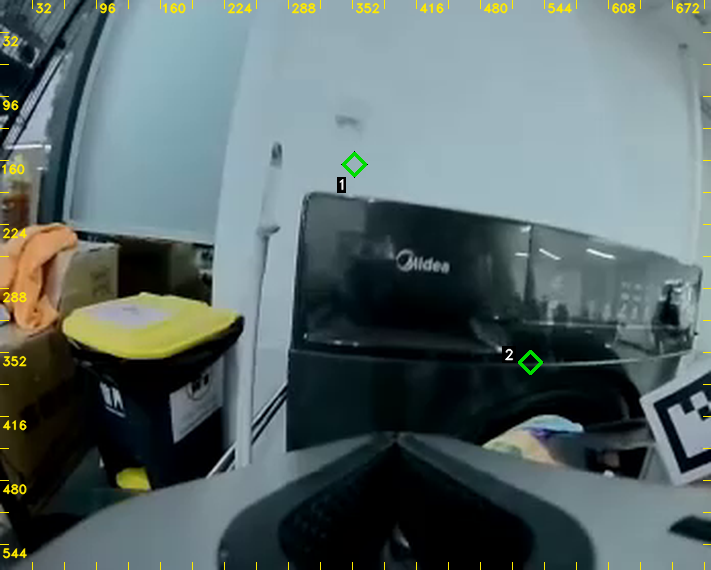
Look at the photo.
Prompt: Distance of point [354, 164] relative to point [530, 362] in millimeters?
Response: 861 mm.

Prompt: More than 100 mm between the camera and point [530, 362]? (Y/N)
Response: Y.

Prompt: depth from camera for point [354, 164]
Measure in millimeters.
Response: 970 mm.

